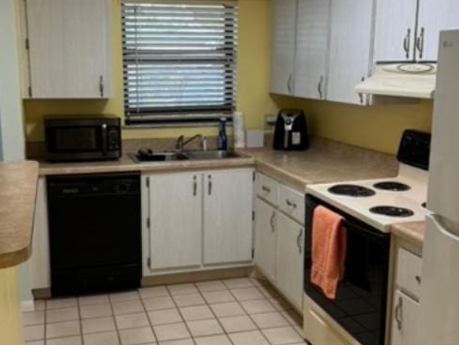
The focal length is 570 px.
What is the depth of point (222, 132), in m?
4.691
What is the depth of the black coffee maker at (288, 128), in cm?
453.9
